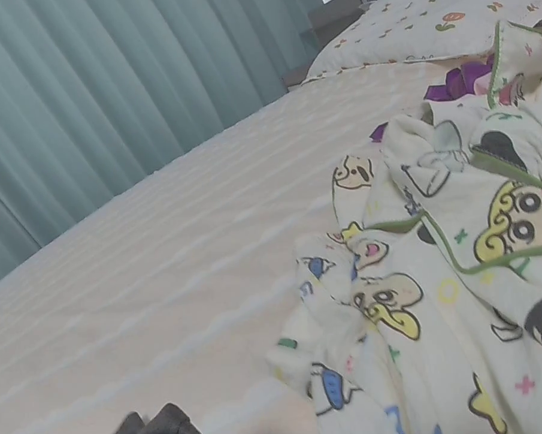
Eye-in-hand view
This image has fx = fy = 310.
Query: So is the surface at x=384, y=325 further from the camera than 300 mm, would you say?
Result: No.
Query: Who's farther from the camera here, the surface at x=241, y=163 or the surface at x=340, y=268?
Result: The surface at x=241, y=163.
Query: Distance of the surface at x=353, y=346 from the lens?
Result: About 128 mm.
